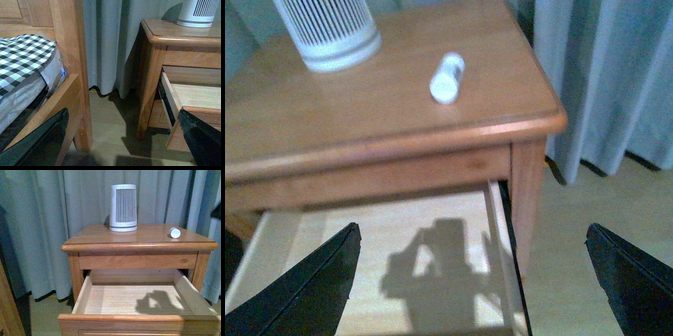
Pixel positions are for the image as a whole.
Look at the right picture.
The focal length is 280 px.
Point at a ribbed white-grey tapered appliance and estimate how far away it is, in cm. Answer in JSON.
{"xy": [328, 31], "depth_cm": 38.2}
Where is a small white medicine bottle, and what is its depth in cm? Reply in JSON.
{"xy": [447, 78], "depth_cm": 29.1}
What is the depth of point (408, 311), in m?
0.340
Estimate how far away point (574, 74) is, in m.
0.616
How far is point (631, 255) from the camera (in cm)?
8.1
